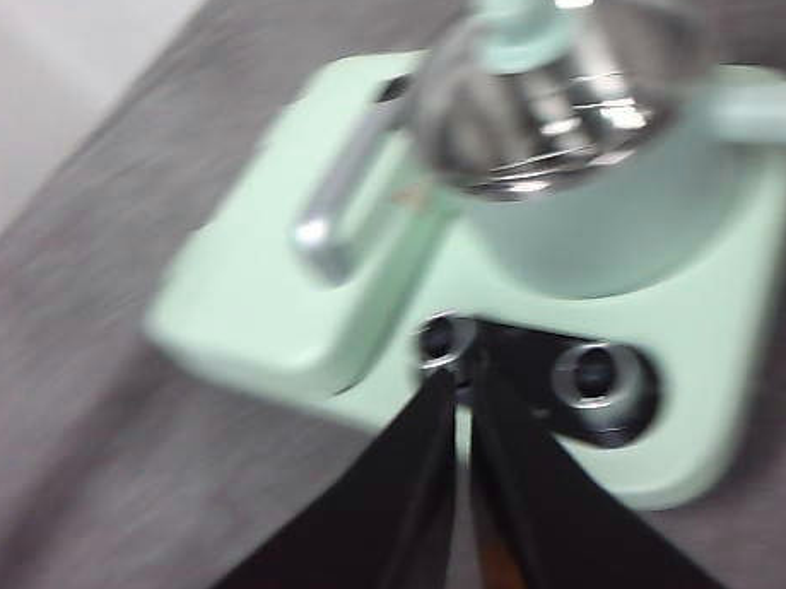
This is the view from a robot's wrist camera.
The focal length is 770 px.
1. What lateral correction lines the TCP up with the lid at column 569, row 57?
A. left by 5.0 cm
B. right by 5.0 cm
B
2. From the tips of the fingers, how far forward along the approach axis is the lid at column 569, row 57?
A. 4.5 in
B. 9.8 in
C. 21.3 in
B
